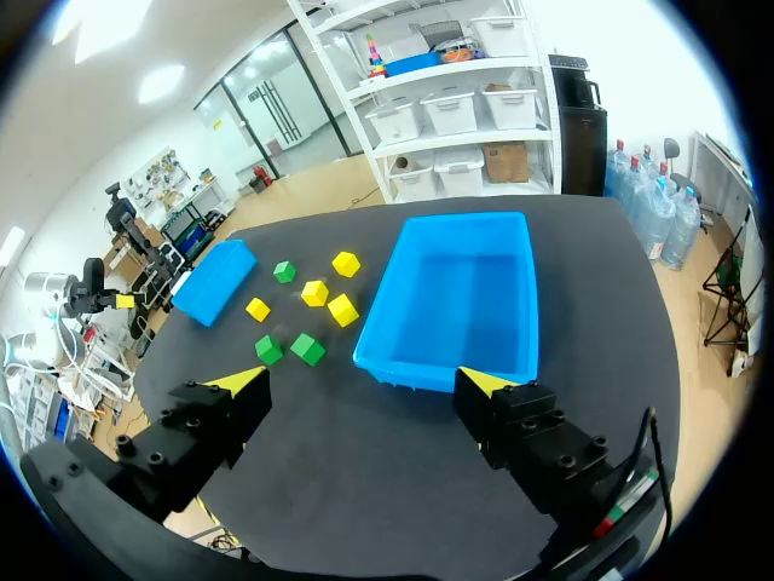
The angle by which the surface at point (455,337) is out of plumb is 88 degrees.
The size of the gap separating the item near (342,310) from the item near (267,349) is 4.0 inches.
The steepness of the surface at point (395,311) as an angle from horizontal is 88 degrees.
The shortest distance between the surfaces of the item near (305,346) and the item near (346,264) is 5.0 inches.
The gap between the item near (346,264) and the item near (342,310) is 2.7 inches.
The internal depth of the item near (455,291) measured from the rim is 2.8 inches.
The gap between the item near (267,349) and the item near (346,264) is 6.1 inches.
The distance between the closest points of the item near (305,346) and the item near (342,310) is 1.6 inches.
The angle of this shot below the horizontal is 46 degrees.
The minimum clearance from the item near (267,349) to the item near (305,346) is 1.6 inches.
